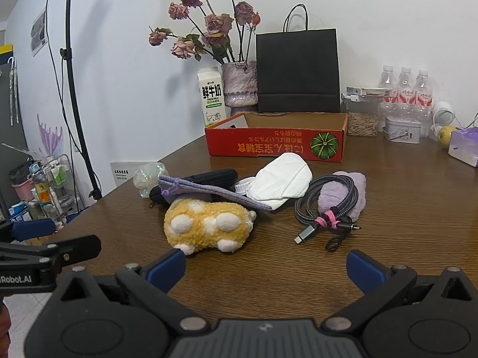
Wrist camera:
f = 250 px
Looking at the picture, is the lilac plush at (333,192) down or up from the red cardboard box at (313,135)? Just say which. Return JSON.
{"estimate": "down"}

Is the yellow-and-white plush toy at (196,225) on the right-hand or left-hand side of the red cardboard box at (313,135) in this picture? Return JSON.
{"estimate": "left"}

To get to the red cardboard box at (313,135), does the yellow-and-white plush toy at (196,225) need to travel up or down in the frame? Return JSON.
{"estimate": "up"}

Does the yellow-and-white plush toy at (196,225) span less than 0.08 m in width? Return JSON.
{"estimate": true}

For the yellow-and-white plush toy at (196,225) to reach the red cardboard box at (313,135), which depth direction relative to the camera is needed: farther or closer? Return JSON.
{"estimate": "farther"}

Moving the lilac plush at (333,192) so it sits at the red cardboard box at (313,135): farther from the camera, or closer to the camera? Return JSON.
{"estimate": "farther"}

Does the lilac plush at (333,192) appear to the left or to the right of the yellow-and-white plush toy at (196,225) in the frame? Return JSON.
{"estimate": "right"}

